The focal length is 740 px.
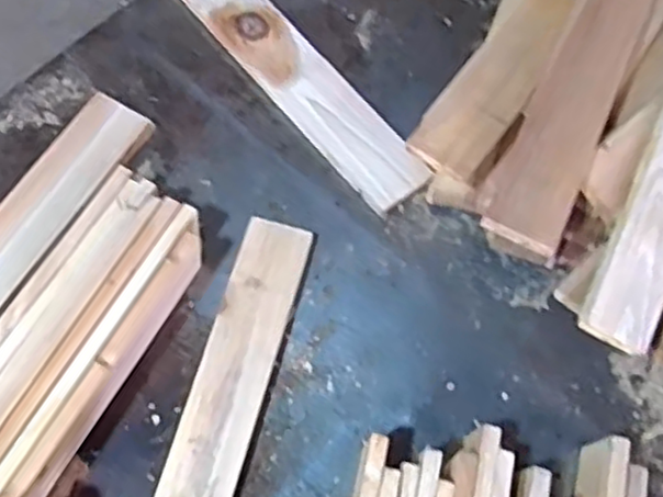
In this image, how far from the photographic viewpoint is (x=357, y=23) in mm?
840

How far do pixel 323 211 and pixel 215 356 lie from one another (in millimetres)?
186

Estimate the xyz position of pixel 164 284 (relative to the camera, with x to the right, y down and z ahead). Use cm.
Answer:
(-14.6, 3.2, 63.2)

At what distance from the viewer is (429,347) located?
26.91 inches

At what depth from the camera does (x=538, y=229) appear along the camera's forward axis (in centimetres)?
60.8

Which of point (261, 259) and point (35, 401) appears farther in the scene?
point (261, 259)

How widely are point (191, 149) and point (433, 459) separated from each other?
1.260 ft

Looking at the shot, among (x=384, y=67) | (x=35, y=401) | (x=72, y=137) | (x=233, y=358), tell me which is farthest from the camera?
(x=384, y=67)

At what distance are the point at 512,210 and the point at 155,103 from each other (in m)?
0.377

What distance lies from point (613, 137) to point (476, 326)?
7.81 inches

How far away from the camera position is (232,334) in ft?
2.147

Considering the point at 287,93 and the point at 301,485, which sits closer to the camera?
the point at 301,485

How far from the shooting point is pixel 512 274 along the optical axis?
719 mm

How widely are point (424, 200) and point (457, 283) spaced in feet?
0.300

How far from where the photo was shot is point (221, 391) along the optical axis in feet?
2.065

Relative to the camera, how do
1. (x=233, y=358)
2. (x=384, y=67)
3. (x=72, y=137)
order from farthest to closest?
1. (x=384, y=67)
2. (x=72, y=137)
3. (x=233, y=358)

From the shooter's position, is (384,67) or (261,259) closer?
(261,259)

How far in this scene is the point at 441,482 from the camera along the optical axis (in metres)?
0.575

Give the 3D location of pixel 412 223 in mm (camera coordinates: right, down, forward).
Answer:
(78, -23, 736)

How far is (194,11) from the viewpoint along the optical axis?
2.628 ft

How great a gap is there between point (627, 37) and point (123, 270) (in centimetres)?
48.9

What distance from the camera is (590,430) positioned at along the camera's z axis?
2.168 feet

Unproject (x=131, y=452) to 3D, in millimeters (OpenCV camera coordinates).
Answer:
(-175, 178, 619)
